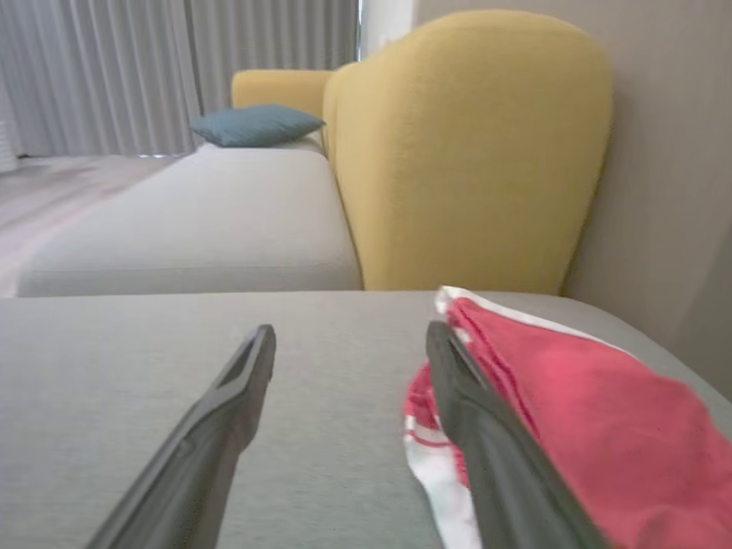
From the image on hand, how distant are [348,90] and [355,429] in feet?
3.587

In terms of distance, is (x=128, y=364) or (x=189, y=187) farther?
(x=189, y=187)

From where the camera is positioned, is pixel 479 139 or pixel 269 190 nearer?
pixel 479 139

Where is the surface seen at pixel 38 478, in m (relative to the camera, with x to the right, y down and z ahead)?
(-0.191, 0.118, 0.193)

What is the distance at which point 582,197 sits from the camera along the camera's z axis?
542 millimetres

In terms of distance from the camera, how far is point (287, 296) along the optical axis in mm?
435

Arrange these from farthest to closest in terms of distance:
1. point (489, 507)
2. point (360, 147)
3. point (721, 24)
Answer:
point (360, 147) → point (721, 24) → point (489, 507)

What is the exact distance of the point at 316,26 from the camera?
3.263m

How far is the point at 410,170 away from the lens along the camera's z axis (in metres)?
0.505

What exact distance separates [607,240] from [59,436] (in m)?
0.644

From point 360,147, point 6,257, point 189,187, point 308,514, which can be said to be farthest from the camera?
point 6,257

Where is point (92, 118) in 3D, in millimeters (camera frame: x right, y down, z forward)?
(-2444, -1401, 3280)

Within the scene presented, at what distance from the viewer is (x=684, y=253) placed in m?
0.440

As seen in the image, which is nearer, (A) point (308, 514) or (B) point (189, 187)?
(A) point (308, 514)

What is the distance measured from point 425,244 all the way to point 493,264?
11.0cm

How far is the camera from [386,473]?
0.711ft

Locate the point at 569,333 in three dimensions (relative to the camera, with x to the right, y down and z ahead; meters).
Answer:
(0.122, 0.036, 0.228)

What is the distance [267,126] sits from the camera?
5.259 ft

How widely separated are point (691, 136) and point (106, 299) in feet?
2.214

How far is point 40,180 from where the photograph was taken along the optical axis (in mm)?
2504

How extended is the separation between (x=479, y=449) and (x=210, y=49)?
3931mm

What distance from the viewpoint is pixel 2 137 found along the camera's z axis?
2605 millimetres

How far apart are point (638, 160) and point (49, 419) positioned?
26.27 inches
